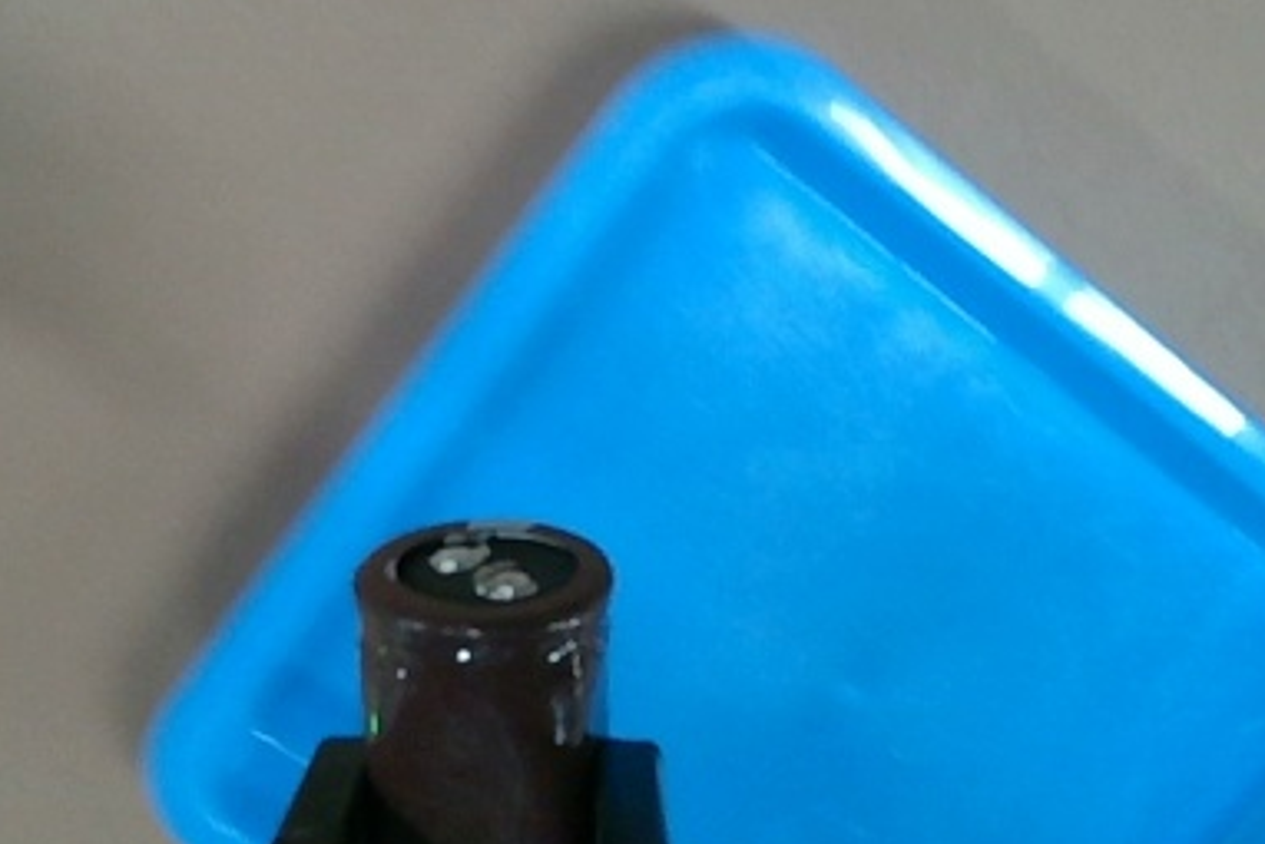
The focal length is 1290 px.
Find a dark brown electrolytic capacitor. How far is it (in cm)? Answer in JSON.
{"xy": [481, 610], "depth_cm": 13.7}
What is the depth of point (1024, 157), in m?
0.341
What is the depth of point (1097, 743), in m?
0.395
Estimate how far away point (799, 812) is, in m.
0.392
